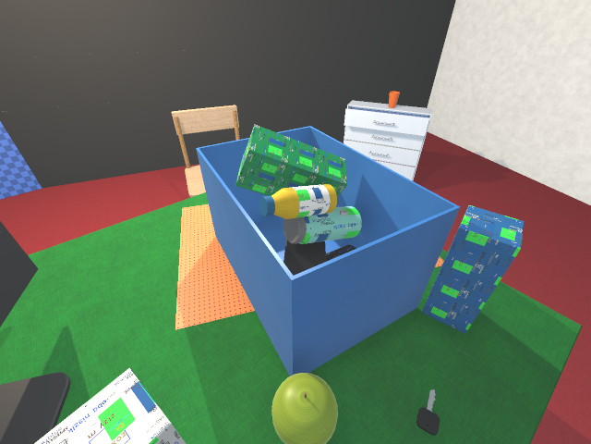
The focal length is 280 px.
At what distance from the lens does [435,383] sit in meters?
0.407

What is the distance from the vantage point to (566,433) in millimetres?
1138

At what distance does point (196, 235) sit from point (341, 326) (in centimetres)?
43.0

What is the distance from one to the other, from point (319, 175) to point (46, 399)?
1.658ft

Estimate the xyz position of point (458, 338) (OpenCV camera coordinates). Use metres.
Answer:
(0.269, 0.191, 0.464)

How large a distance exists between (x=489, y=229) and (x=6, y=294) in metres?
0.701

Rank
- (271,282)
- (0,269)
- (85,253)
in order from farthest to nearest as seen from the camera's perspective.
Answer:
(85,253), (0,269), (271,282)

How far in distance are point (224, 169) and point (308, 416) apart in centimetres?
45.7

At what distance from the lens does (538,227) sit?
7.276ft

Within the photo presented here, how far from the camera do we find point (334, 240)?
2.143 feet

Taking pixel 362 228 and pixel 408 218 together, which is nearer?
pixel 408 218

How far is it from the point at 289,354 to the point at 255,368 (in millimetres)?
84

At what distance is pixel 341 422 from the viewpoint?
1.211 feet

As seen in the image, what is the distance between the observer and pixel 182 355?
1.444 ft

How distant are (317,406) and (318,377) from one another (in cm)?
3.8

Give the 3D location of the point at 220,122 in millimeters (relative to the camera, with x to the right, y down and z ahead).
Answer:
(-518, -684, 1933)

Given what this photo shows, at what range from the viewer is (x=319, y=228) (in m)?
0.485

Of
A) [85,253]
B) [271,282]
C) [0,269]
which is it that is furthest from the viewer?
[85,253]

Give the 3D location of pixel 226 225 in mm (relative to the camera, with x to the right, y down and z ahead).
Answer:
(-122, 6, 498)

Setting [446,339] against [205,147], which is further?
[205,147]

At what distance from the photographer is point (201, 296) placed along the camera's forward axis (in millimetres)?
531

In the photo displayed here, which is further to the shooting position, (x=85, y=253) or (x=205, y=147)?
(x=85, y=253)

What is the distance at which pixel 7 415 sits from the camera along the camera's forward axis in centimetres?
36.6
